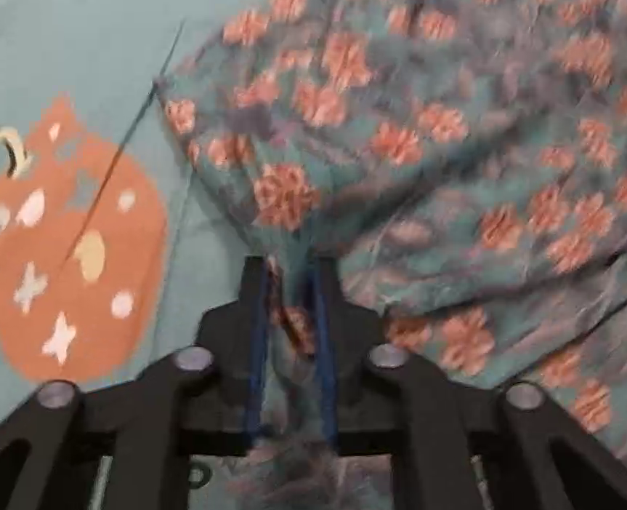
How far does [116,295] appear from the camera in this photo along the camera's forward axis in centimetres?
14.0

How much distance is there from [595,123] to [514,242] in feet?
0.30

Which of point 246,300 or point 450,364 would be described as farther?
point 450,364

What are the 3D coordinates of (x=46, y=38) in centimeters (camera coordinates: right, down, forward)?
(-15.2, -11.5, 19.8)

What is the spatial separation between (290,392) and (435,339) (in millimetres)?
48

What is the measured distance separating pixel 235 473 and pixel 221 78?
0.465ft

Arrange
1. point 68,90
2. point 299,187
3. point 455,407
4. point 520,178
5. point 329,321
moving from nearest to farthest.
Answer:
point 455,407 → point 329,321 → point 299,187 → point 520,178 → point 68,90

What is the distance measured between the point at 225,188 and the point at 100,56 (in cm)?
11.2

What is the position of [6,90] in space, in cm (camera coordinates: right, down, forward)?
(-17.2, -8.3, 19.3)

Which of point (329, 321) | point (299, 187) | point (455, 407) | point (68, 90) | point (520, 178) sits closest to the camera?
point (455, 407)

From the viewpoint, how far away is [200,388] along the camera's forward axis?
76mm

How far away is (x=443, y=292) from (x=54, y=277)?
13.6 cm

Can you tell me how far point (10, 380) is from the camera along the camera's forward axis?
0.14 meters

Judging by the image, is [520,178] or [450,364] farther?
[520,178]

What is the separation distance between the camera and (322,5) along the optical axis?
0.585ft

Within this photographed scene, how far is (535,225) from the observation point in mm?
150

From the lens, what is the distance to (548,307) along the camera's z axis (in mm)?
143

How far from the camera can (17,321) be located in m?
0.14

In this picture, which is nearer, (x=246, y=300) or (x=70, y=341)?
(x=246, y=300)

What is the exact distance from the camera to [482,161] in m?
0.16

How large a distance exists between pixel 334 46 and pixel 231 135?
0.06 m

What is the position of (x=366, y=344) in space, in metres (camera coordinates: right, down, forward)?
(0.011, 0.018, 0.088)

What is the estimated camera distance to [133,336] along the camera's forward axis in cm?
13.5
